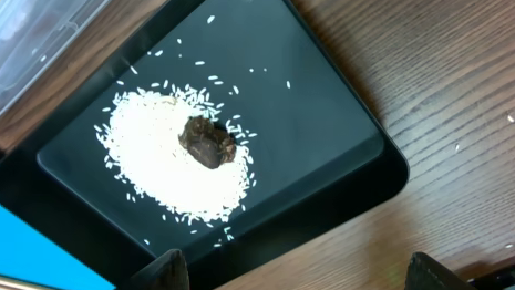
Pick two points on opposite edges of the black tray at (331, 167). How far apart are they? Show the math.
Actual size ≈ 19.8 cm
Edges: (107, 60), (289, 249)
Apparent size = √((289 − 107)² + (249 − 60)²) = 262 px
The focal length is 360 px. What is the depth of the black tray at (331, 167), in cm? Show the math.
Distance from the camera = focal length × actual size ÷ apparent size = 360 × 19.8 ÷ 262 = 27.2 cm
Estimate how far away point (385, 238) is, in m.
0.324
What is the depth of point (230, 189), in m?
0.303
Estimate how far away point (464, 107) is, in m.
0.258
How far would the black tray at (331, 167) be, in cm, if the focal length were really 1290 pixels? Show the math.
Distance from the camera = focal length × actual size ÷ apparent size = 1290 × 19.8 ÷ 262 = 97.5 cm
